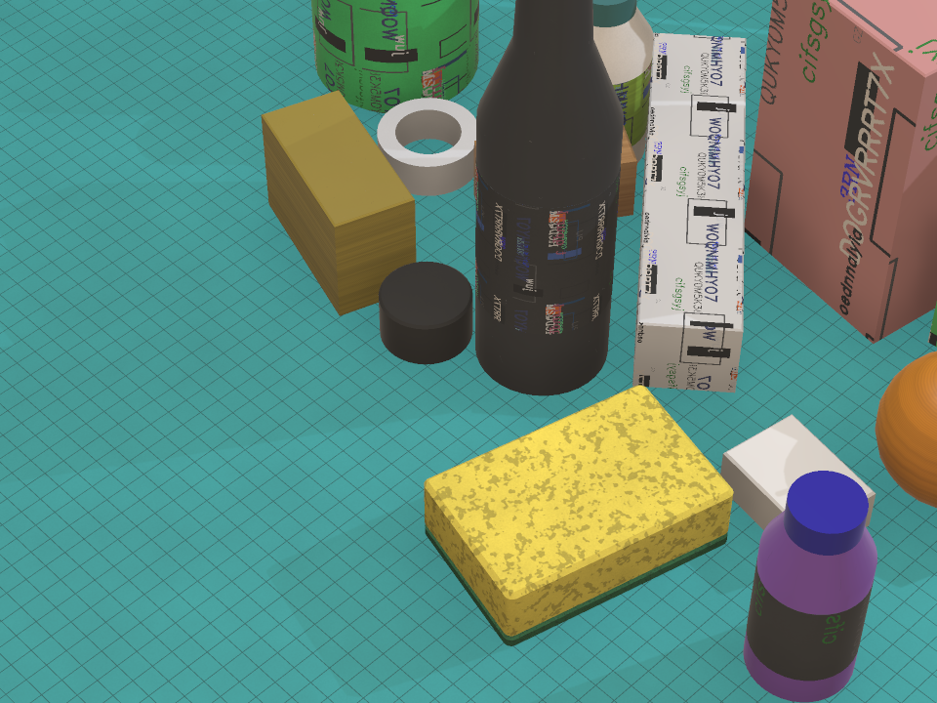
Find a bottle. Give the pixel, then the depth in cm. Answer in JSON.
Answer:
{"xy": [811, 590], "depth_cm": 84.8}

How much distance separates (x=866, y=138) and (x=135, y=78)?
389 millimetres

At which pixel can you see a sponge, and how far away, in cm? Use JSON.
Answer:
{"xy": [576, 514], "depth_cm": 91.9}

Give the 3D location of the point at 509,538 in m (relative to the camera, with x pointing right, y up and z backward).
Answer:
(0.017, -0.075, -0.911)

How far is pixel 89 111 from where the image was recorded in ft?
3.725

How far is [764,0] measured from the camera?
3.922 feet

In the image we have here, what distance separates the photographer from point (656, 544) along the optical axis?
92.2cm

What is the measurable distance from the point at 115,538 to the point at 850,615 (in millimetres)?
307

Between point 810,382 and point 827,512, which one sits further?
point 810,382

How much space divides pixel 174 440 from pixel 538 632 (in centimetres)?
18.7

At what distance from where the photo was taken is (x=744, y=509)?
96.2 cm

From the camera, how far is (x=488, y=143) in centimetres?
91.6

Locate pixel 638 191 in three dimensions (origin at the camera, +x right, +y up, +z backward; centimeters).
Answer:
(8.2, 7.7, -109.7)

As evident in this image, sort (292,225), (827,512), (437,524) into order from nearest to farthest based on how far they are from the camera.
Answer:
(827,512) → (437,524) → (292,225)

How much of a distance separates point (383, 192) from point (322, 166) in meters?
0.032

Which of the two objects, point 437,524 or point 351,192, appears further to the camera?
point 351,192

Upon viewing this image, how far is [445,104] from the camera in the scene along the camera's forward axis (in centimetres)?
111.1

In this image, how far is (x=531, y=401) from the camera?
3.300 feet

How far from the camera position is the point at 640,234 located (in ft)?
3.527
